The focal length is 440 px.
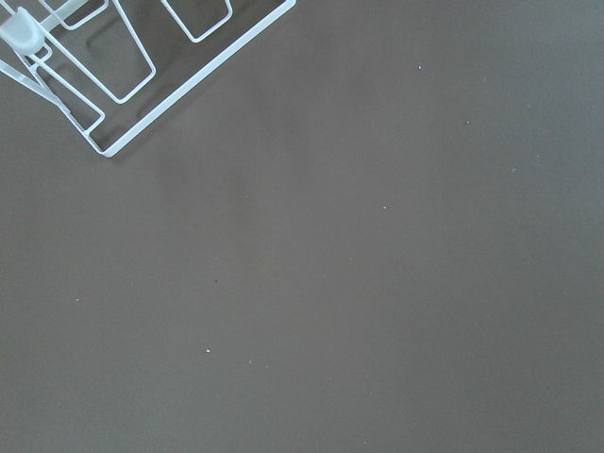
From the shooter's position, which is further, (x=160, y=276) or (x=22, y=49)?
(x=160, y=276)

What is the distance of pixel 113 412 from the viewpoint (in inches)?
14.91

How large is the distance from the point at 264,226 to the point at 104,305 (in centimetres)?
15.6

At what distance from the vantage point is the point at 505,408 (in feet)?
1.247

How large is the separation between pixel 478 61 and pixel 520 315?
231mm

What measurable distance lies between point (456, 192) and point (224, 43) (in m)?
0.248

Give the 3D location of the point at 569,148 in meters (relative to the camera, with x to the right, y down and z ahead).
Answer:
(0.241, -0.073, 0.394)

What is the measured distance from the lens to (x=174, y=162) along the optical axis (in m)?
0.392

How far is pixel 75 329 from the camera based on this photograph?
38.3 centimetres

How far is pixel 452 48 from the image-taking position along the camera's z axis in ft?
1.310

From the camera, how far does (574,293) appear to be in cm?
38.6

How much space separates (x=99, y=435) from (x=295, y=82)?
1.162 ft

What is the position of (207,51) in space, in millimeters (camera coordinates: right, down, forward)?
(-86, -161, 398)

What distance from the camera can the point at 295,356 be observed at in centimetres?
38.2

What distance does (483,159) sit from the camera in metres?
0.393

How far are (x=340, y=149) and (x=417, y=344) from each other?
18.5 cm

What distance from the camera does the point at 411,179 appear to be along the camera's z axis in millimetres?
392

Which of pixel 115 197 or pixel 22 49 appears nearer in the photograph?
pixel 22 49

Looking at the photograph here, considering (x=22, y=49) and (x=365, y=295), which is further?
(x=365, y=295)

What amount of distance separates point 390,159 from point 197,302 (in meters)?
0.212

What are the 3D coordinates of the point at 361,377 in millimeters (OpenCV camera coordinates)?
(52, 129, 381)
